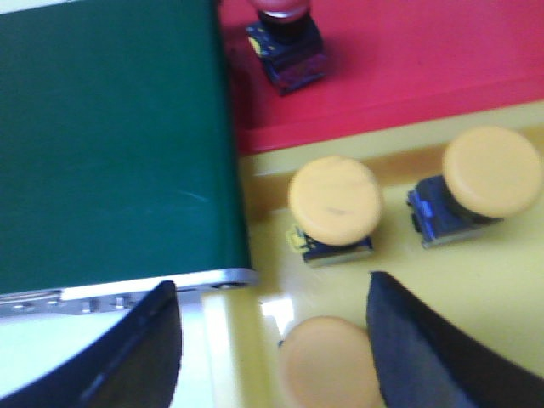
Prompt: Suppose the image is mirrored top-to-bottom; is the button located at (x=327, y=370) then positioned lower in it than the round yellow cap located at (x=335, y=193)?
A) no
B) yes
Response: A

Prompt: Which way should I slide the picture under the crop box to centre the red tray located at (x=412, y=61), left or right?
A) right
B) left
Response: B

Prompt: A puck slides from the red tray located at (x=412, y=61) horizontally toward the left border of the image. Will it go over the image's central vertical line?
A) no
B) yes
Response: B

